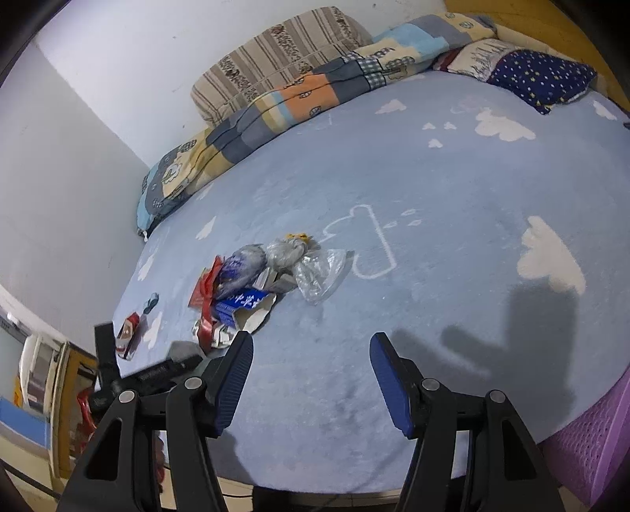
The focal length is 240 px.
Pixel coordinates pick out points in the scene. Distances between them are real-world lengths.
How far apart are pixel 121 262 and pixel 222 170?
24.32 inches

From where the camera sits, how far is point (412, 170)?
0.325 meters

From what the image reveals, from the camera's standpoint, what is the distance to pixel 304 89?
0.641 metres

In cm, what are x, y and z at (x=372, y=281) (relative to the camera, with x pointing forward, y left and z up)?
(26.0, -6.8, -1.1)

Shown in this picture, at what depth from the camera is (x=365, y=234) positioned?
30.2 centimetres

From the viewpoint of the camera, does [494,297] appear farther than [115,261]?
No

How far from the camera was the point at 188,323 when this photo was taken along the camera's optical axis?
39.8cm

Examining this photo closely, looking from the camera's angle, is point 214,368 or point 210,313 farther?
point 210,313

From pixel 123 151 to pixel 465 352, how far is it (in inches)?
64.22

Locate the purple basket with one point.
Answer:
[591,445]

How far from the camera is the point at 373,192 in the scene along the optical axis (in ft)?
1.116

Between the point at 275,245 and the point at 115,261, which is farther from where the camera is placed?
the point at 115,261

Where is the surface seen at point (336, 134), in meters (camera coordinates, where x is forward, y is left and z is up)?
(0.533, -0.065, 0.340)

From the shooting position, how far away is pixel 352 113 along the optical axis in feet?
1.898

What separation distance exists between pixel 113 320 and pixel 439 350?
1001 mm

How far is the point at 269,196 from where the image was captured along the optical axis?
19.88 inches

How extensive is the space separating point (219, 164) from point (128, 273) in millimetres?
629

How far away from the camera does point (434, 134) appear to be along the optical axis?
1.142ft
